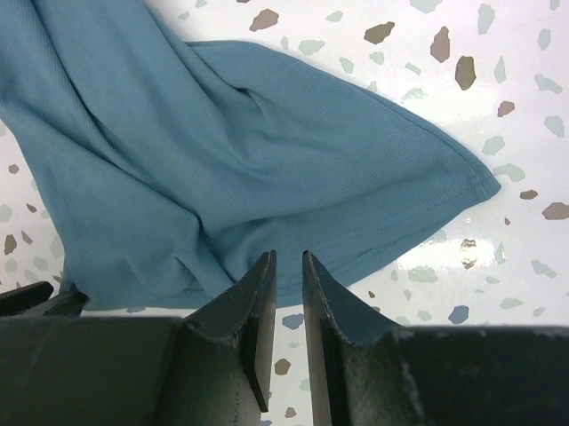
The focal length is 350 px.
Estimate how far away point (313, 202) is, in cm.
22.7
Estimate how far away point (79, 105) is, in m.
0.237
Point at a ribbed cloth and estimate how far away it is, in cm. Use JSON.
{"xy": [182, 160], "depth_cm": 22.4}
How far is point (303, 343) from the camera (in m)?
0.274
